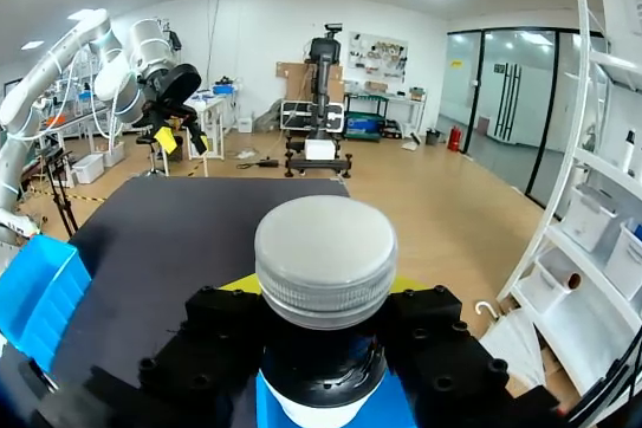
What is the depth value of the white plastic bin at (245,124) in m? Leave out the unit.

3.835

